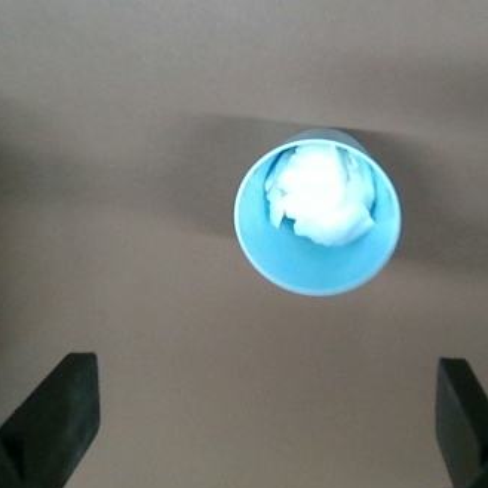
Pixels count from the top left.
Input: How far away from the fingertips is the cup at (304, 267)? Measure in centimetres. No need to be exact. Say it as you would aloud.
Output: Thirteen centimetres
